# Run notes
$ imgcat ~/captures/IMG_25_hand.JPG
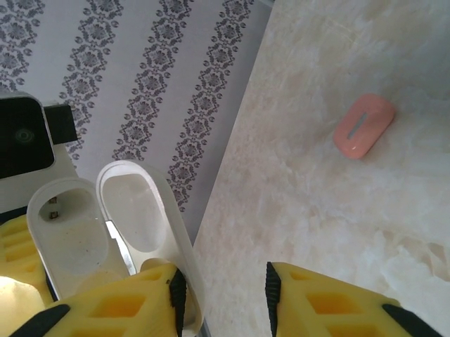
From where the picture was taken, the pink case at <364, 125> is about 10 in away.
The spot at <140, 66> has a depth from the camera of 24 in.
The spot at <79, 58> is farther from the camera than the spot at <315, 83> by 8 in.
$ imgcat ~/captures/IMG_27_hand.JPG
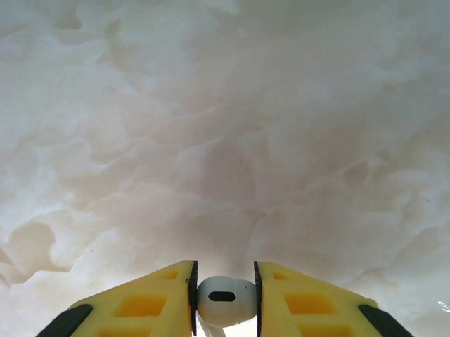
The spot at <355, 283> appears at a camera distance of 4 in.
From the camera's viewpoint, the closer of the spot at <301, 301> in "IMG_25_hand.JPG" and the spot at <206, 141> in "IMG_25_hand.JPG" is the spot at <301, 301> in "IMG_25_hand.JPG".
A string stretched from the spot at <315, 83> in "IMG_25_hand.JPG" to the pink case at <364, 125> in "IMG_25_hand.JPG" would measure 6 in.
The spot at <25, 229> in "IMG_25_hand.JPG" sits 5 in from the camera.
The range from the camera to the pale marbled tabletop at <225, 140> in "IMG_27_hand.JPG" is 4 in.
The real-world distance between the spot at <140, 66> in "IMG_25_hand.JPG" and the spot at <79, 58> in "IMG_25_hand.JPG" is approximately 5 in.
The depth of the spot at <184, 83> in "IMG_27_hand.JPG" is 4 in.
